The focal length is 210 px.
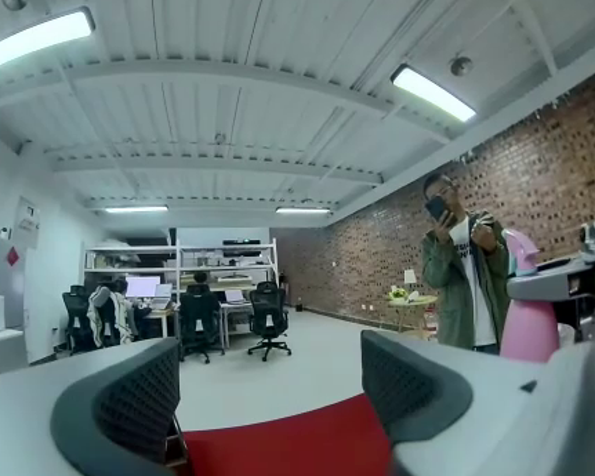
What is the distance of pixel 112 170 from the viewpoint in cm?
196.2

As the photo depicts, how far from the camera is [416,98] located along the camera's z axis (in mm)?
1908

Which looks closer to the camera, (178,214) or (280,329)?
(280,329)

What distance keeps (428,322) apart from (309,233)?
363.6 cm

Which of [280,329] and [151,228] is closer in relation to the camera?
[280,329]

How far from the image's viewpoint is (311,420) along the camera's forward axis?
462 millimetres

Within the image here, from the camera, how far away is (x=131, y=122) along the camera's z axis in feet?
5.26

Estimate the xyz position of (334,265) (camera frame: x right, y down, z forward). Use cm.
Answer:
(84.8, 62.2, 471.6)

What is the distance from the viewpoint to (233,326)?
11.360 ft

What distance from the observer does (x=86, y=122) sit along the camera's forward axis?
123.9 cm

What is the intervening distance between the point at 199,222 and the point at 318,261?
3.00 m

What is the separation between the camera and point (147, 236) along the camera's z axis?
381.9 centimetres

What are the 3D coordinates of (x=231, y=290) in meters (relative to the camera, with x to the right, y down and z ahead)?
(-1.088, 0.881, 3.289)

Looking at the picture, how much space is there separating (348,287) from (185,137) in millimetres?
3921

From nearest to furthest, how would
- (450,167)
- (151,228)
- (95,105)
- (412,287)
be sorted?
1. (95,105)
2. (450,167)
3. (412,287)
4. (151,228)

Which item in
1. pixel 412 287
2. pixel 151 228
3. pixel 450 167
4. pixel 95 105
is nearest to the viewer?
pixel 95 105

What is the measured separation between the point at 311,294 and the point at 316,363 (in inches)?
125.50

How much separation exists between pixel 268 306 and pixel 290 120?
2.30m

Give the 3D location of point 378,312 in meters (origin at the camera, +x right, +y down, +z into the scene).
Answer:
(1.460, 1.309, 3.535)

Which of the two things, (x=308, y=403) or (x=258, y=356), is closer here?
(x=308, y=403)

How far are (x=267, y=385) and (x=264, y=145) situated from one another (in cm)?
276.7

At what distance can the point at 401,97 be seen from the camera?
1819mm

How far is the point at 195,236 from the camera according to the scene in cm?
444.8
